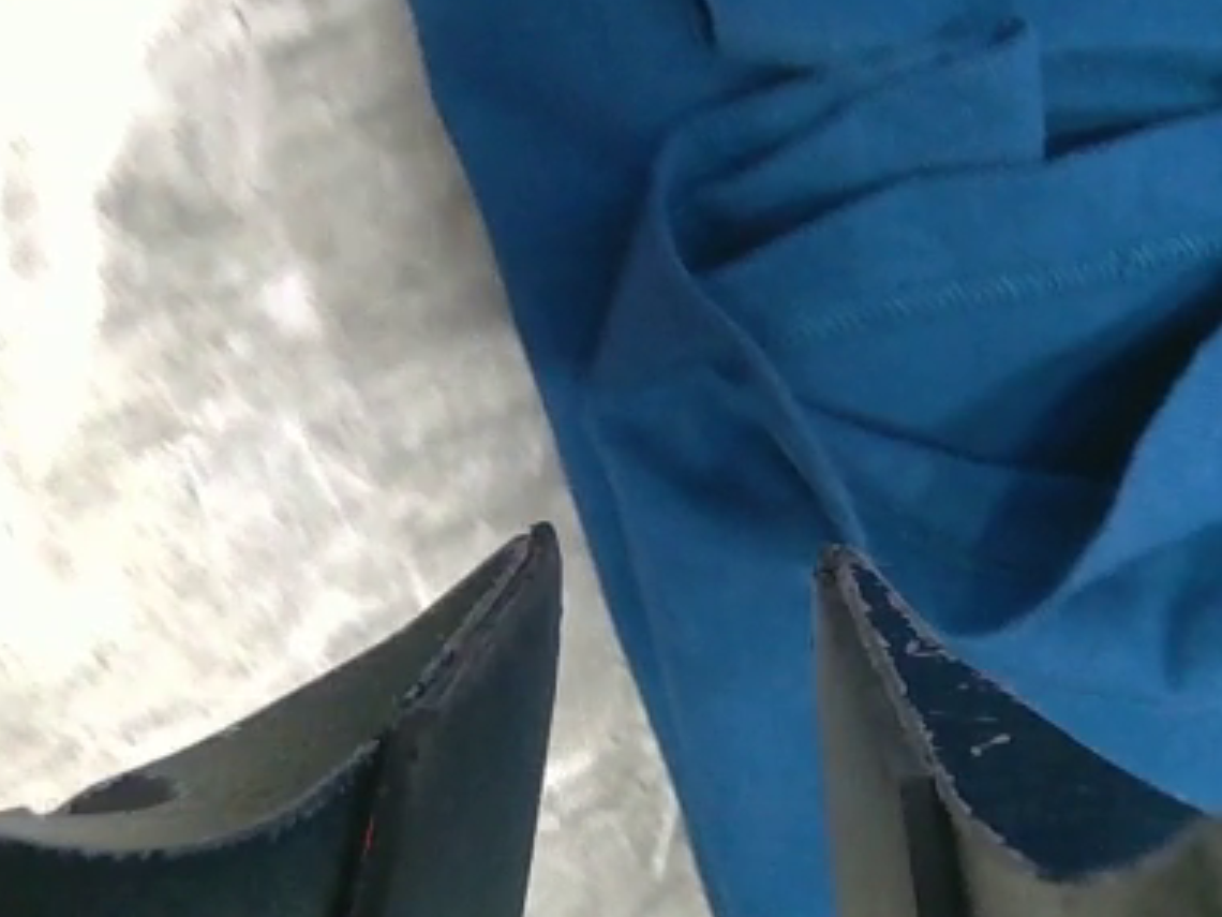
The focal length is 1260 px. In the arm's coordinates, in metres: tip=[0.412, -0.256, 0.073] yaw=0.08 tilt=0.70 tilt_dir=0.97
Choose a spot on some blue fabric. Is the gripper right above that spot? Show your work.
Blue fabric: at (1078, 120)
Spot straight below the gripper: (548, 435)
Error right in the image ≈ 0.089 m
Error up in the image ≈ 0.043 m
Image right, in the arm's axes = (cos(yaw), sin(yaw)) = (cos(0.08), sin(0.08)) = (0.997, 0.080)
Image up, in the arm's axes = (-sin(yaw), cos(yaw)) = (-0.080, 0.997)
Move = error right · image right + error up · image up = 0.089 · (0.997, 0.080) + 0.043 · (-0.080, 0.997) = (0.085, 0.050) m
Goal = tip + move = (0.412, -0.256) + (0.085, 0.050) = (0.497, -0.206) m
Length of the move = √(0.085² + 0.050²) = 0.099 m
Lined up (within 0.02 m)? 0.099 ≥ 0.02, so no
